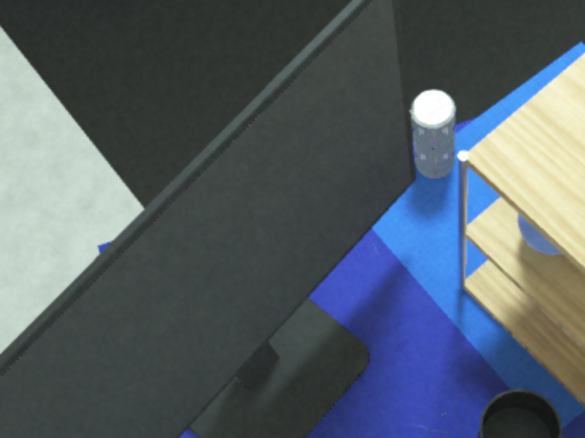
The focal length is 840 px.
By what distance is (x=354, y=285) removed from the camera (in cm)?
108.0

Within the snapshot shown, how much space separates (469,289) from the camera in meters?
1.037

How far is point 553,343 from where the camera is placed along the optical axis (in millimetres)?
987

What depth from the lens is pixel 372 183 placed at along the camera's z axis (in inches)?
36.05

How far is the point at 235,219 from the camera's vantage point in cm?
73.5

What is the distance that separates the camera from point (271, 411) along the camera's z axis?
1.018 metres

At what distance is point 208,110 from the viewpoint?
141.7 centimetres
